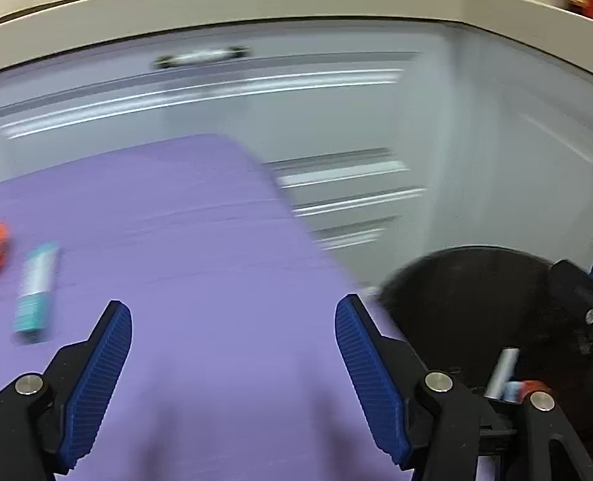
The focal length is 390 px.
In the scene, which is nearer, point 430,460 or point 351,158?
point 430,460

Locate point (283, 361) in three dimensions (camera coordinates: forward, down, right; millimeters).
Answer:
(193, 63, -5)

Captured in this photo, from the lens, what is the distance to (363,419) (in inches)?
6.63

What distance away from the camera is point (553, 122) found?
1.350 feet

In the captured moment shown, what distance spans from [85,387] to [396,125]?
0.617 metres

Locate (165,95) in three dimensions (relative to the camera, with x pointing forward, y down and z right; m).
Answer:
(0.467, -0.194, -0.171)

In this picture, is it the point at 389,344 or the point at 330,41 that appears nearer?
the point at 389,344

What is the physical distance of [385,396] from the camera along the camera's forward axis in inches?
3.23

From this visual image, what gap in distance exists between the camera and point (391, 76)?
545mm

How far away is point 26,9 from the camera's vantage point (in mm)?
352

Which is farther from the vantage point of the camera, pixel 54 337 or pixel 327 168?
pixel 327 168

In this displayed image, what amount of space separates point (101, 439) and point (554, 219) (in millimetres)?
551

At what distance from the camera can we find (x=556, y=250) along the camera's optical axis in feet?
1.474

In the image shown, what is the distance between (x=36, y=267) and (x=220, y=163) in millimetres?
200

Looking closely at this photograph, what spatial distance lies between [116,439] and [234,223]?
6.88 inches

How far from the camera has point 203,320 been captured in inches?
8.33

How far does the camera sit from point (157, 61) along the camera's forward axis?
418mm

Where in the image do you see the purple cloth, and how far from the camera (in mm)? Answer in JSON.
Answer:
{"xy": [165, 228], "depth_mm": 276}
